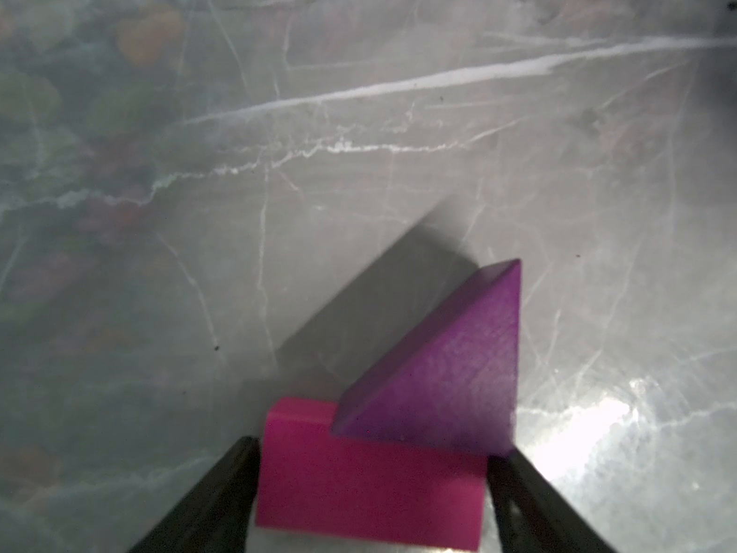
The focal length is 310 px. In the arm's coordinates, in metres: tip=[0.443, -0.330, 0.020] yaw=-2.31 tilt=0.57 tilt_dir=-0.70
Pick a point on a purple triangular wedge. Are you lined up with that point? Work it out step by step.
Purple triangular wedge: pixel (440, 380)
Spot straight below the gripper: (380, 451)
Offset right in the image: about 0.016 m
Offset up in the image: about 0.024 m
Image right, in the arm's axes = (cos(yaw), sin(yaw)) = (cos(-2.31), sin(-2.31)) = (-0.674, -0.739)
Image up, in the arm's axes = (-sin(yaw), cos(yaw)) = (0.739, -0.674)
Move = offset right * image right + offset up * image up = 0.016 * (-0.674, -0.739) + 0.024 * (0.739, -0.674) = (0.007, -0.028) m
Goal = tip + move = (0.443, -0.330) + (0.007, -0.028) = (0.450, -0.358) m
Length of the move = sqrt(0.007^2 + (-0.028)^2) = 0.029 m
Lined up (within 0.02 m)? 0.029 >= 0.02, so no
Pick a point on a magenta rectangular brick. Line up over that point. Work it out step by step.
Magenta rectangular brick: pixel (367, 491)
Spot straight below the gripper: (380, 451)
Offset right in the image: about -0.003 m
Offset up in the image: about -0.004 m
Image right, in the arm's axes = (cos(yaw), sin(yaw)) = (cos(-2.31), sin(-2.31)) = (-0.674, -0.739)
Image up, in the arm's axes = (-sin(yaw), cos(yaw)) = (0.739, -0.674)
Move = offset right * image right + offset up * image up = -0.003 * (-0.674, -0.739) + (-0.004) * (0.739, -0.674) = (-0.001, 0.005) m
Goal = tip + move = (0.443, -0.330) + (-0.001, 0.005) = (0.442, -0.325) m
Length of the move = sqrt((-0.001)^2 + 0.005^2) = 0.005 m
Already lined up (within 0.02 m)? 0.005 < 0.02, so yes
